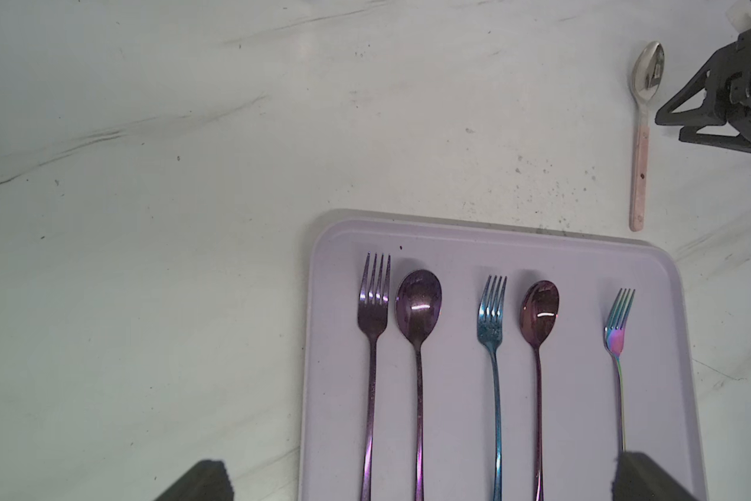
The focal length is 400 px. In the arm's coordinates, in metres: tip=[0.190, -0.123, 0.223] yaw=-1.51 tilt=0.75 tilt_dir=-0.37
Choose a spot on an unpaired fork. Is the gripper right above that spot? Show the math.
Unpaired fork: pixel (617, 332)
Going straight down, the gripper lands at: (292, 377)
Gap right in the picture ≈ 0.306 m
Gap up in the picture ≈ 0.029 m
Picture right, in the arm's axes = (cos(yaw), sin(yaw)) = (cos(-1.51), sin(-1.51)) = (0.061, -0.998)
Picture up, in the arm's axes = (-sin(yaw), cos(yaw)) = (0.998, 0.061)
Move = gap right × picture right + gap up × picture up = 0.306 × (0.061, -0.998) + 0.029 × (0.998, 0.061) = (0.048, -0.304) m
Goal = tip + move = (0.190, -0.123) + (0.048, -0.304) = (0.238, -0.427) m
Length of the move = √(0.048² + (-0.304)²) = 0.308 m
Lined up (within 0.02 m)? 0.308 ≥ 0.02, so no
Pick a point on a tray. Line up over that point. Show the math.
Tray: pixel (587, 260)
Going straight down, the gripper lands at: (292, 377)
Gap right in the picture ≈ 0.281 m
Gap up in the picture ≈ 0.096 m
Picture right, in the arm's axes = (cos(yaw), sin(yaw)) = (cos(-1.51), sin(-1.51)) = (0.061, -0.998)
Picture up, in the arm's axes = (-sin(yaw), cos(yaw)) = (0.998, 0.061)
Move = gap right × picture right + gap up × picture up = 0.281 × (0.061, -0.998) + 0.096 × (0.998, 0.061) = (0.113, -0.275) m
Goal = tip + move = (0.190, -0.123) + (0.113, -0.275) = (0.303, -0.398) m
Length of the move = √(0.113² + (-0.275)²) = 0.297 m
Lined up before moving (within 0.02 m)? 0.297 ≥ 0.02, so no
